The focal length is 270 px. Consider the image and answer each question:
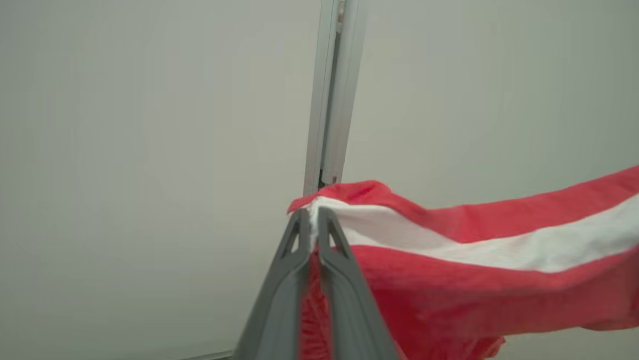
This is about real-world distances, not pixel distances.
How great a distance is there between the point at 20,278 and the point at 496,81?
0.947 meters

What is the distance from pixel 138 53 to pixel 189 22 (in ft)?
0.265

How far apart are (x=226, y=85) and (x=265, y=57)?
75 mm

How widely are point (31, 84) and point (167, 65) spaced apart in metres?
0.171

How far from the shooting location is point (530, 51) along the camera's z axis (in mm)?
564

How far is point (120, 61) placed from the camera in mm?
368

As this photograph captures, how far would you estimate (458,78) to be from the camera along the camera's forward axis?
1.767 ft

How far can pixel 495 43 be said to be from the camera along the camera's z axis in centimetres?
53.2

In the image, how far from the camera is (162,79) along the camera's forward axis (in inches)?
15.43

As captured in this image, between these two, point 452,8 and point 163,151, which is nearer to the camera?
point 163,151

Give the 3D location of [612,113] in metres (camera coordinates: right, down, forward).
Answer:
(0.820, -0.190, 0.725)

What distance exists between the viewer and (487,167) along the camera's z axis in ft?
2.137

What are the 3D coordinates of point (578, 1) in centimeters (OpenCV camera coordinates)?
(54.0, -37.3, 54.8)

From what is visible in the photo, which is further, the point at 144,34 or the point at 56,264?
the point at 56,264

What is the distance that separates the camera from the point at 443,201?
644 millimetres

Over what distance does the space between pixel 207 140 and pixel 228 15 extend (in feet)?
0.600

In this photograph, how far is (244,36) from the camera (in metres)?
0.408

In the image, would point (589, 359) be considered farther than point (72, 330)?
No

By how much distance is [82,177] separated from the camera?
397mm

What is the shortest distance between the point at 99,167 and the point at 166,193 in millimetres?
99

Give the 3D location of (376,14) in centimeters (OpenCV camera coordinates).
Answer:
(9.3, -26.7, 44.9)
